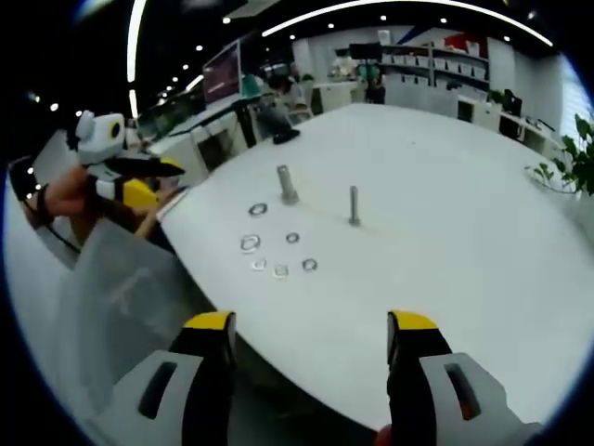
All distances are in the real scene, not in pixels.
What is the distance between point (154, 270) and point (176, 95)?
516.7 centimetres

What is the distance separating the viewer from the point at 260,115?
6.362 ft

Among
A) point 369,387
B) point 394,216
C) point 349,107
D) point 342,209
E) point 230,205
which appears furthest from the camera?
point 349,107

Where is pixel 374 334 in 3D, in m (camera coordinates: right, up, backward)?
(0.070, -0.106, -0.166)

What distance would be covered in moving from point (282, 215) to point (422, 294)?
24.2 cm

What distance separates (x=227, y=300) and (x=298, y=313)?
0.308 ft

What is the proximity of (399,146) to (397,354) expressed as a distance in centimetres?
52.9

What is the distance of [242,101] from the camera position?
581 mm

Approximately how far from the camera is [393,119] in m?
0.67

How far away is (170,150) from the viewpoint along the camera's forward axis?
1535 mm

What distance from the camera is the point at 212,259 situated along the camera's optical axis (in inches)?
11.11

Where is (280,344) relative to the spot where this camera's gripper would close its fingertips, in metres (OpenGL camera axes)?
(-0.028, -0.059, -0.051)

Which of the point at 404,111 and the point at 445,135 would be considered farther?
the point at 404,111

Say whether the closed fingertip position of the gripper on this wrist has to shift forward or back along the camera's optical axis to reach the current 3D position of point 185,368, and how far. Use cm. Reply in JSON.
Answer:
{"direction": "back", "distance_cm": 7.7}

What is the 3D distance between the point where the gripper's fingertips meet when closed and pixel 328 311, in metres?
0.08

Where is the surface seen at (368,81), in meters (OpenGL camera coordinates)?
(1.198, 2.717, -2.795)

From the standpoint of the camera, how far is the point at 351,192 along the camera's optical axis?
0.804 ft

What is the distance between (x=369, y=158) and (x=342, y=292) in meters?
0.34

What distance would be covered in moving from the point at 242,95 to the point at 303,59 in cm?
387.0

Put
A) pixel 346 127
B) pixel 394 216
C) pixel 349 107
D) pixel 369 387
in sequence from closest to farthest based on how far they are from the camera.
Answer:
pixel 369 387, pixel 394 216, pixel 346 127, pixel 349 107

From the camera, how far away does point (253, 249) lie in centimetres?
28.2

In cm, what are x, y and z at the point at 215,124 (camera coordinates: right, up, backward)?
(-97.4, 112.9, -181.5)

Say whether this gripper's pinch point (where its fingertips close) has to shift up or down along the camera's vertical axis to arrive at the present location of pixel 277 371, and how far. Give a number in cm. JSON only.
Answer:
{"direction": "down", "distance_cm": 8.0}

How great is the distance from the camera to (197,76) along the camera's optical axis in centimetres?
317.8

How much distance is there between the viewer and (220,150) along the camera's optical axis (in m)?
2.08

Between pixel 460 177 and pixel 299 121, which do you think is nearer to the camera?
pixel 460 177

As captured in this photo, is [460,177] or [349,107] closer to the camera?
[460,177]
